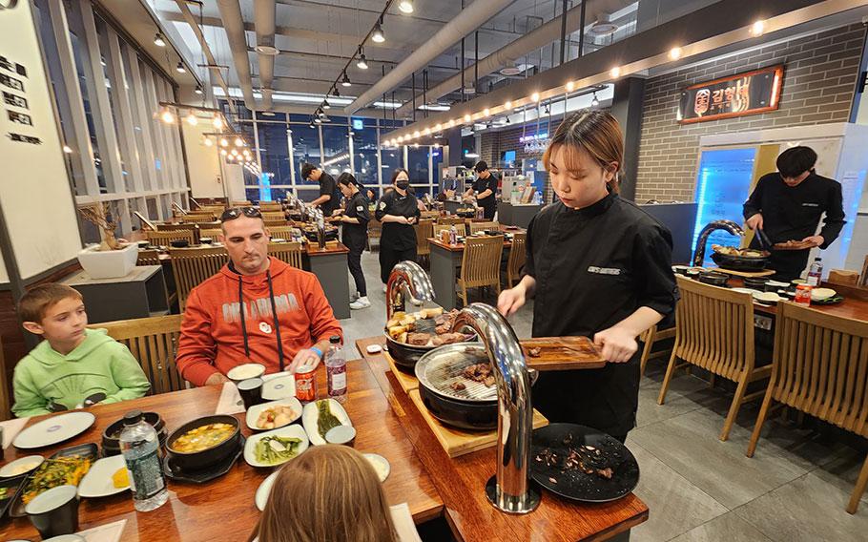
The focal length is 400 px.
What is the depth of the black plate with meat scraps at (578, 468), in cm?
97.1
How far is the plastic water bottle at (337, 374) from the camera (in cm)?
130.8
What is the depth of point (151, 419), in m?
1.144
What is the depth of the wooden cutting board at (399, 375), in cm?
128.5
